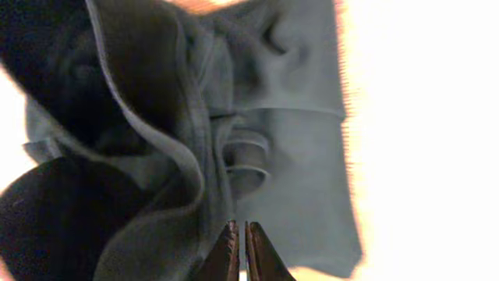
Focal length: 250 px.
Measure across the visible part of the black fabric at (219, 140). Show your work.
Actual size ≈ 21.0 cm
Edge pixels: (30, 140), (341, 140)
Size in the image = 341 - 30 = 311 px
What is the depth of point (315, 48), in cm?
13.6
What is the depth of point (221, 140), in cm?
14.8
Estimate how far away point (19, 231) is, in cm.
12.3
